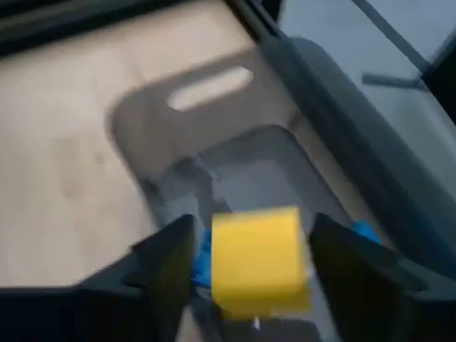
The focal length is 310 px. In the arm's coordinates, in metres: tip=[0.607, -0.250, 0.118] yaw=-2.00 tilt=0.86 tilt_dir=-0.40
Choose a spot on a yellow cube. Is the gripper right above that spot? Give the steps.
Yellow cube: pixel (260, 261)
Where the gripper would land: (256, 224)
Gap right in the image ≈ 0.001 m
Gap up in the image ≈ -0.015 m
Image right, in the arm's axes = (cos(yaw), sin(yaw)) = (cos(-2.00), sin(-2.00)) = (-0.416, -0.909)
Image up, in the arm's axes = (-sin(yaw), cos(yaw)) = (0.909, -0.416)
Move = gap right × image right + gap up × image up = 0.001 × (-0.416, -0.909) + (-0.015) × (0.909, -0.416) = (-0.014, 0.005) m
New position = tip + move = (0.607, -0.250) + (-0.014, 0.005) = (0.593, -0.245) m
Distance to move = √((-0.014)² + 0.005²) = 0.015 m
Lined up (within 0.02 m)? 0.015 < 0.02, so yes
